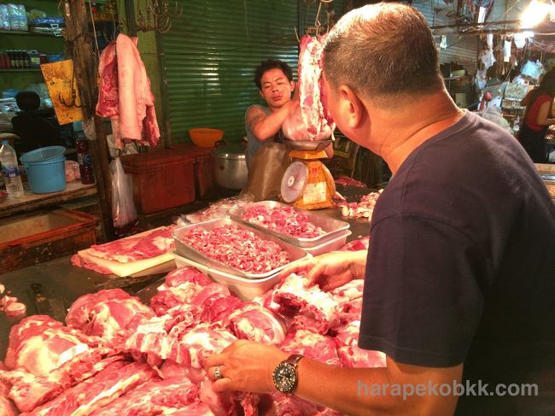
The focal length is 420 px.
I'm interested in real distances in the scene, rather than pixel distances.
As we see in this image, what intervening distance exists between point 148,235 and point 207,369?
1.80 meters

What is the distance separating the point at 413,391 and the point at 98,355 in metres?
1.36

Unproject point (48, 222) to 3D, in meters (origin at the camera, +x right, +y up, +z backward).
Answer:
(-2.55, -0.16, -4.66)

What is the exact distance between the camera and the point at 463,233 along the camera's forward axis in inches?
40.4

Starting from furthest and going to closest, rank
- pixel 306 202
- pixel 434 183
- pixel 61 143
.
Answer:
pixel 61 143 → pixel 306 202 → pixel 434 183

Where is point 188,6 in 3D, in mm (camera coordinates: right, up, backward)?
(-1496, 3380, -7012)

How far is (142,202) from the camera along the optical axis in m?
6.00

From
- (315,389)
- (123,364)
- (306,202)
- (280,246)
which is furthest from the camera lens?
(306,202)

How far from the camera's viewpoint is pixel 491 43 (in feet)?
40.1

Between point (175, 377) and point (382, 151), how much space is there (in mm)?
1237

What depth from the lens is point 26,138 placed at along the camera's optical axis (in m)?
7.12

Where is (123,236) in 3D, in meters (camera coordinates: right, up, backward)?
(-1.79, -0.33, -4.85)

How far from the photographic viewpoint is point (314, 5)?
961 centimetres

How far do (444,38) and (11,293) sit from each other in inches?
446

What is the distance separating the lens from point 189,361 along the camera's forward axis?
5.61 feet

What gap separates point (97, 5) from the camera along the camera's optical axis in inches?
303

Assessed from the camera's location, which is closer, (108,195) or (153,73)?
(108,195)

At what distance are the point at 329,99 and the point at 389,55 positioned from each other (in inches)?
11.3

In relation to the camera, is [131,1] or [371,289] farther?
[131,1]

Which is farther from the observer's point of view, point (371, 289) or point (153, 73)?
point (153, 73)

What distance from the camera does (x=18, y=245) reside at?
367 cm

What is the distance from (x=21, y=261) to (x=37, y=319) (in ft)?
6.76

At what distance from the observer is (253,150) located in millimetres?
4863
